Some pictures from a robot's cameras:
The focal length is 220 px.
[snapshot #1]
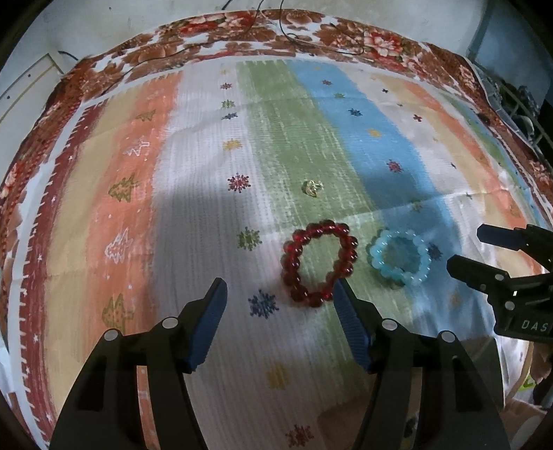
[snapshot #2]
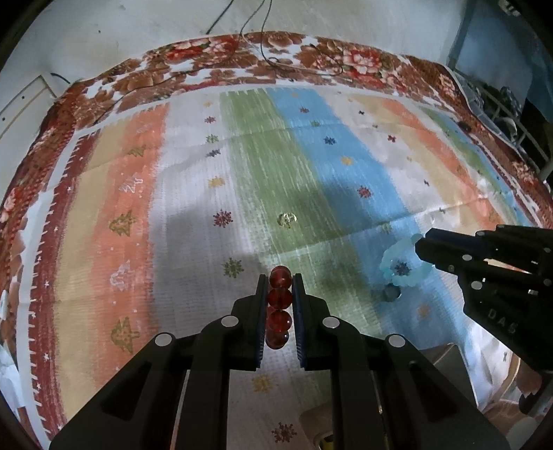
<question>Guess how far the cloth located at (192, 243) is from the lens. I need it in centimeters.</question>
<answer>22.0cm</answer>
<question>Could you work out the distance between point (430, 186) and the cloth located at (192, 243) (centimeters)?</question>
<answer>38.0cm</answer>
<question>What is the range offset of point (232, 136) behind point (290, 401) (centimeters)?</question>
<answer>18.1cm</answer>
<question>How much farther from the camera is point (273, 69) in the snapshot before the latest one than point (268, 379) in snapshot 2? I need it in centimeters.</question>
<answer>19.3cm</answer>
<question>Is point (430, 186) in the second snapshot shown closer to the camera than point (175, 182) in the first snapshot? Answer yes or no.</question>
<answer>no</answer>
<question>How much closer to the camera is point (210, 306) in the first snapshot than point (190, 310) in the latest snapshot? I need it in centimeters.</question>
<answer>9.1cm</answer>
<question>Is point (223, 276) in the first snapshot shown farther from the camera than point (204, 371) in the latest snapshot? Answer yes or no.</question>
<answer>yes</answer>
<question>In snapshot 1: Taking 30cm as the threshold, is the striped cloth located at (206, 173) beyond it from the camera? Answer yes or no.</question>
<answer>no</answer>
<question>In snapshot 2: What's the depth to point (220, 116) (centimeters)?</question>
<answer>35.7cm</answer>
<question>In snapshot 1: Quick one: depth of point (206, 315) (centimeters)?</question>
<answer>8.4cm</answer>
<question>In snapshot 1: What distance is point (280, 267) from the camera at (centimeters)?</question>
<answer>17.2cm</answer>
